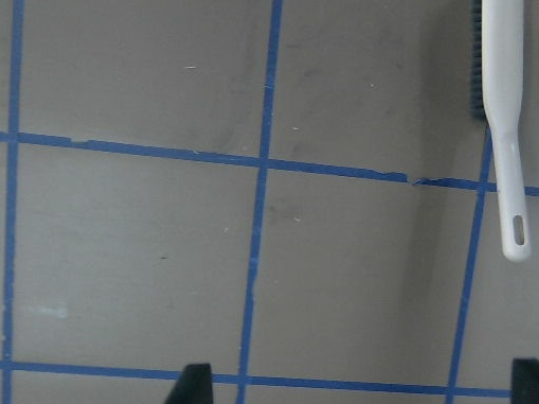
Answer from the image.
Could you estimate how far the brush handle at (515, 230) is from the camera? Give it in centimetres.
about 47 centimetres
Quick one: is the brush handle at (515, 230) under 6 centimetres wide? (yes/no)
yes
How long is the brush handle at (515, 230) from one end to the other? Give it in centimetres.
about 12 centimetres
